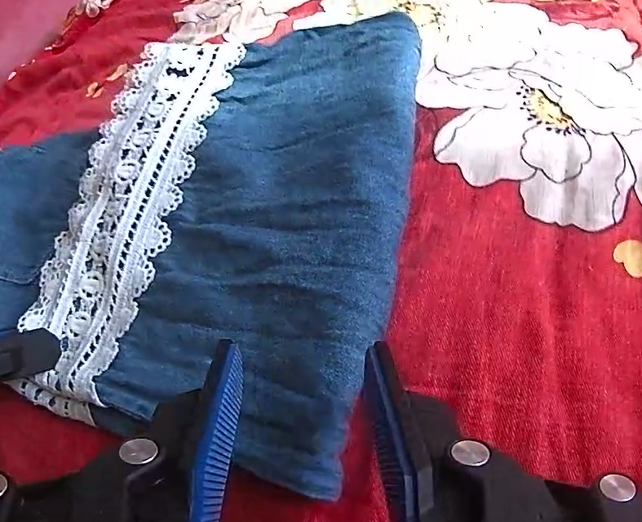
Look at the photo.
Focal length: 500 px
How far is the spot at pixel (256, 158) from where the picture was taken? roughly 0.219 metres
ok so the spot at pixel (323, 55) and the spot at pixel (450, 369), which one is further away from the camera in this shot the spot at pixel (323, 55)
Which is closest to the camera between the spot at pixel (129, 2) and the spot at pixel (455, 308)? the spot at pixel (455, 308)
What's the distance to the spot at pixel (469, 211) from the camera position? roughly 0.187 metres
How far is the spot at pixel (445, 457) located from the spot at pixel (129, 2)? roughly 0.728 metres
Using depth, how far is the spot at pixel (256, 158) from the spot at pixel (323, 55)? roughly 0.071 metres
The spot at pixel (445, 457) is how far from the camera? roughly 0.080 metres
